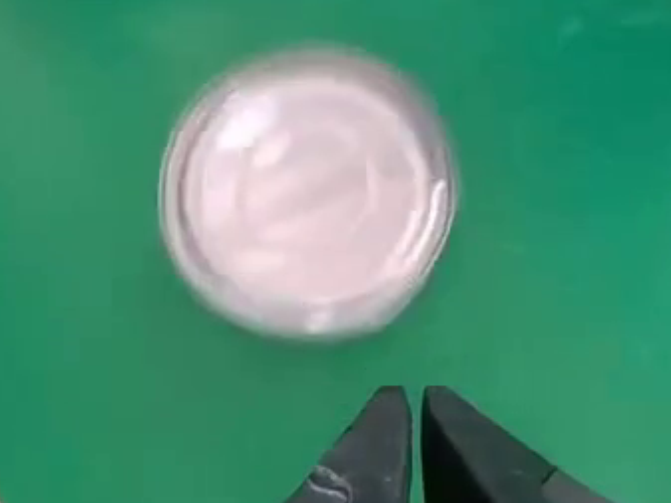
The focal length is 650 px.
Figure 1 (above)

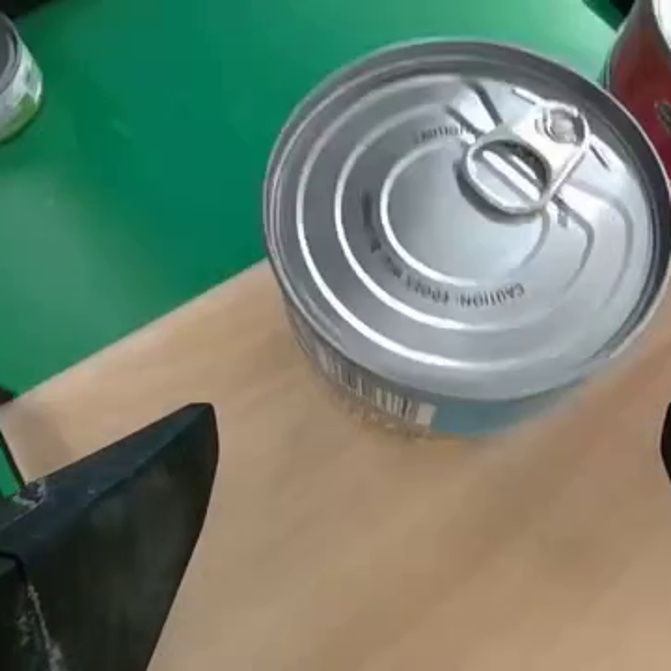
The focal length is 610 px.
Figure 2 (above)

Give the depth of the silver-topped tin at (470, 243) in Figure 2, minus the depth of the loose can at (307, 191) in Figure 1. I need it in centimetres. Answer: -9.4 centimetres.
